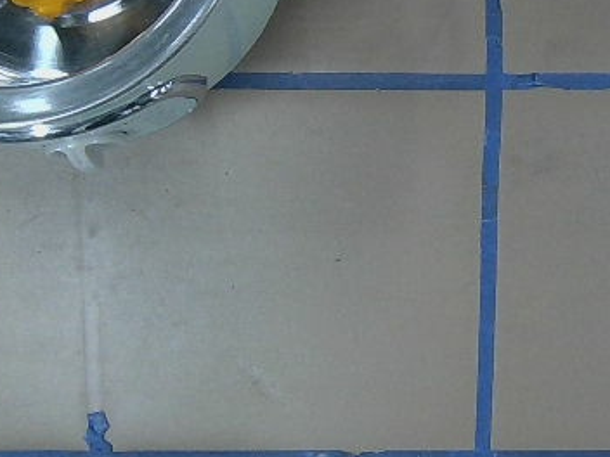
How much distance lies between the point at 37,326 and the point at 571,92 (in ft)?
1.169

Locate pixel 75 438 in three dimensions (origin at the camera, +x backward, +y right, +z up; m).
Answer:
(-0.530, -0.143, -0.132)

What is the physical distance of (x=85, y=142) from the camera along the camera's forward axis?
0.386 meters

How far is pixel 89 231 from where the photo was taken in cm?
50.6

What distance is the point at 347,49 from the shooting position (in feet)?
1.549

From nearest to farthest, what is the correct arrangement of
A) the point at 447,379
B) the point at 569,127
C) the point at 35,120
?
the point at 35,120, the point at 569,127, the point at 447,379

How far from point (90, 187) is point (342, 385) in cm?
19.5

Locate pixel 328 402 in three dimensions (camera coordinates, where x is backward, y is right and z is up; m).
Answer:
(-0.510, 0.015, -0.110)

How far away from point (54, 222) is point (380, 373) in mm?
219

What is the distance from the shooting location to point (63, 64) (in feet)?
1.436

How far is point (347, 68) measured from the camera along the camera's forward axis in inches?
18.66

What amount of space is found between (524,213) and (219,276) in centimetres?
19.1

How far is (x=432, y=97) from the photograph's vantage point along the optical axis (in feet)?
1.548

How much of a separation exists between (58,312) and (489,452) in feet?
0.930

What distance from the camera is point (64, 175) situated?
501 mm

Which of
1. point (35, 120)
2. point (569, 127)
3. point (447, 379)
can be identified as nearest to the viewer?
point (35, 120)

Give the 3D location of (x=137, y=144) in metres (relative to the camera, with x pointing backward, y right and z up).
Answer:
(-0.494, -0.099, 0.051)

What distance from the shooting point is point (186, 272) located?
504 millimetres

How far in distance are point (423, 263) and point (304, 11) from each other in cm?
16.8

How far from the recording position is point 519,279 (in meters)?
0.485

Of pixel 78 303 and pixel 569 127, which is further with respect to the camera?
pixel 78 303

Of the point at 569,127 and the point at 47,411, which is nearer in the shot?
the point at 569,127

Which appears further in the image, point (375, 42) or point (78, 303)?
point (78, 303)
